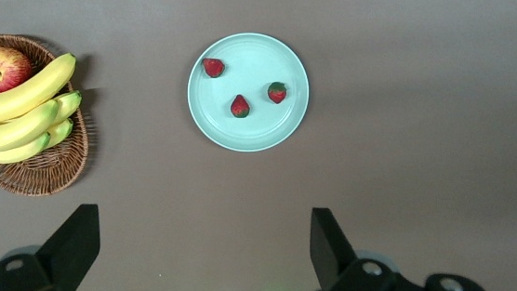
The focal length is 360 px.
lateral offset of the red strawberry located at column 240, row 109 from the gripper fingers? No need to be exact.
3 centimetres right, approximately.
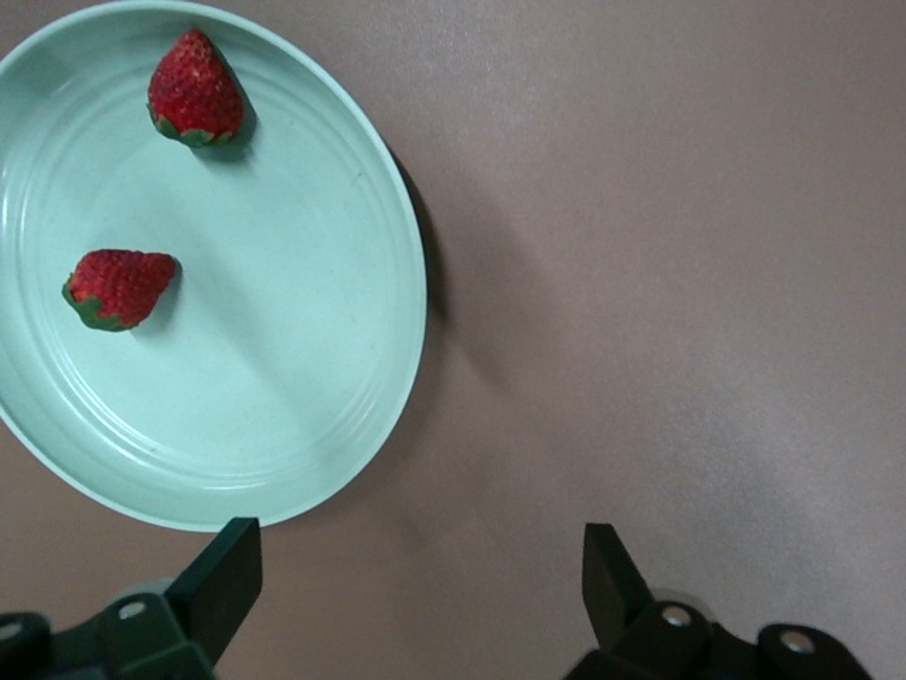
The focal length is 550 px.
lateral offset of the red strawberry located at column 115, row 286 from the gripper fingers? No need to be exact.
12 centimetres left, approximately.
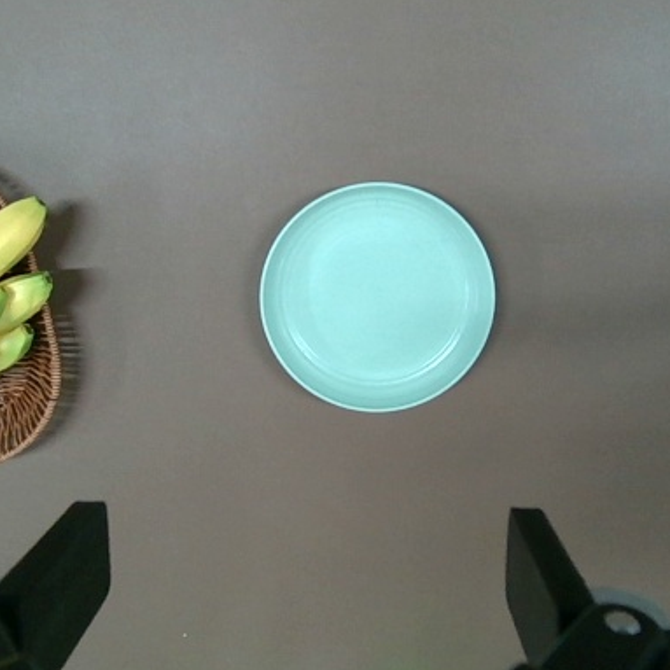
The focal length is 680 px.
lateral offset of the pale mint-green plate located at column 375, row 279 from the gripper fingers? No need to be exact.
3 centimetres right, approximately.
